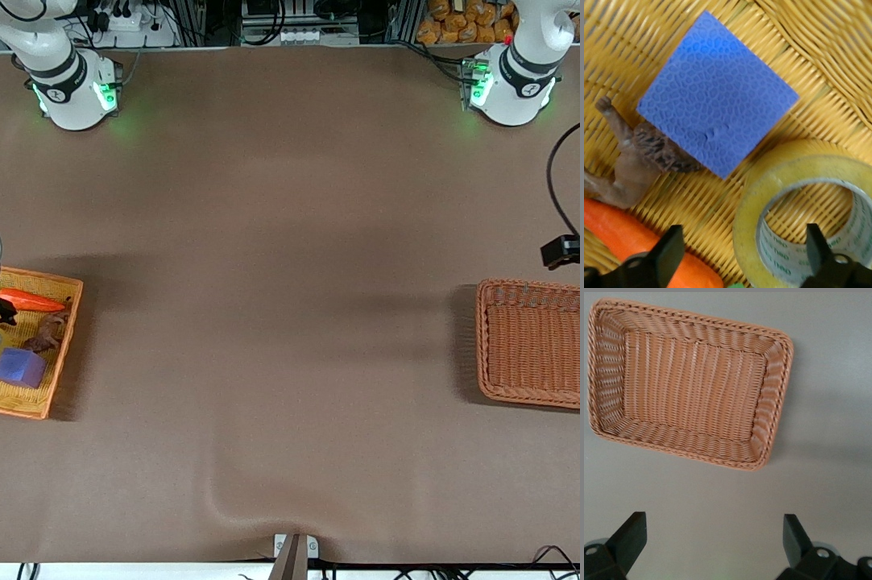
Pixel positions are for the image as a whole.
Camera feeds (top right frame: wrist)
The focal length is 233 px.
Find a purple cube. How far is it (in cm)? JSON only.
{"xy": [718, 102], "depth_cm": 11.2}
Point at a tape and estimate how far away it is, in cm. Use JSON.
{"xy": [819, 209], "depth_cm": 19.3}
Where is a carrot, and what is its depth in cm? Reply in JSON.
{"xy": [628, 239], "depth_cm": 17.5}
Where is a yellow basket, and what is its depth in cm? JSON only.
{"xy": [867, 60], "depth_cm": 13.3}
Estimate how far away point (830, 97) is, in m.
0.17
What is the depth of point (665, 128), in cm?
11.5
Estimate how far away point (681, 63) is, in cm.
10.9
